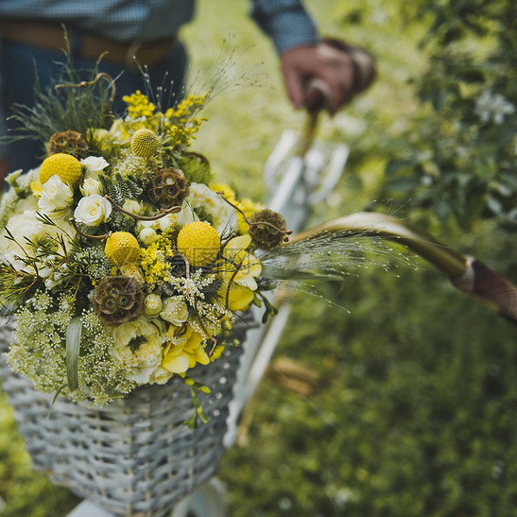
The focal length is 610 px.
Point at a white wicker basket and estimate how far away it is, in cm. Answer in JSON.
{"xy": [123, 434], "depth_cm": 55.5}
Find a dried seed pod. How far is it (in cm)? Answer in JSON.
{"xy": [118, 300], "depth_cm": 46.4}
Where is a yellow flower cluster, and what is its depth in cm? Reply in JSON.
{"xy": [168, 120], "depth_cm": 56.9}
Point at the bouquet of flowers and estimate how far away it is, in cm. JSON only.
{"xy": [145, 291], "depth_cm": 48.8}
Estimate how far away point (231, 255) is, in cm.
50.5
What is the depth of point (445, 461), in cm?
120.6
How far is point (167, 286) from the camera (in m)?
0.494
